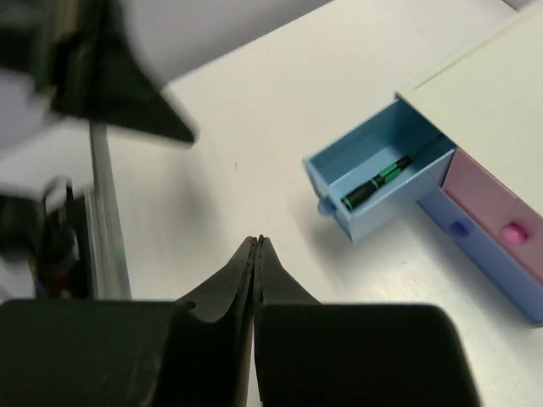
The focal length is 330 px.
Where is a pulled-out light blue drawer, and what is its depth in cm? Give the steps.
Pixel: (396, 133)
Endpoints: (354, 129), (406, 206)
Size in the image = √((406 - 354)² + (206 - 129)²) = 93 px
True size ≈ 8.7 cm
Depth = focal length · true size / size in the image = 330 · 8.7 / 93 = 30.9 cm
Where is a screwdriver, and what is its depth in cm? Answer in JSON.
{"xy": [359, 195], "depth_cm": 31.1}
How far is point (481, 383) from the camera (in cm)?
32.5
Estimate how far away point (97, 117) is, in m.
0.223
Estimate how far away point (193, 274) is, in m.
0.451
